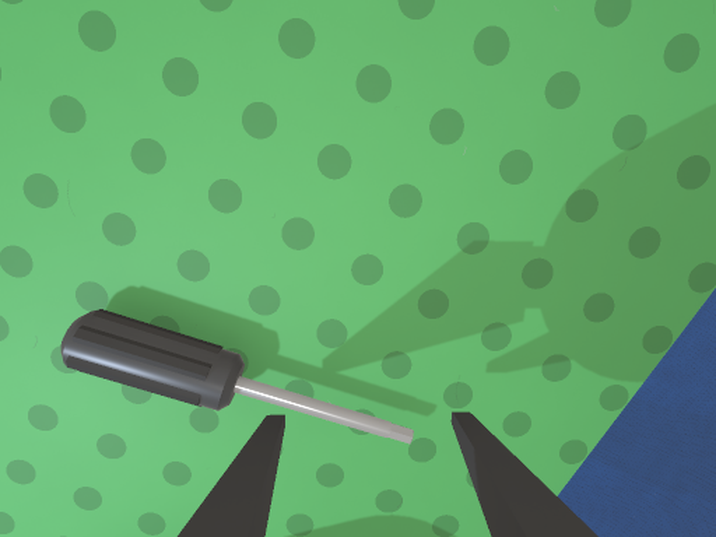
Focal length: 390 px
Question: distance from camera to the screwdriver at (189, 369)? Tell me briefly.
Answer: It's 14.2 cm away.

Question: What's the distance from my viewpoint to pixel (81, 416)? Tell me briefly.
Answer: It's 17.0 cm away.

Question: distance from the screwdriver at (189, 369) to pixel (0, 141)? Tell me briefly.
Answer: My estimate is 11.0 cm.

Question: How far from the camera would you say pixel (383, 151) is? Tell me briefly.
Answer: Looks like 14.7 cm.

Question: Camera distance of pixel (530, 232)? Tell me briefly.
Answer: Roughly 15.5 cm from the viewpoint.

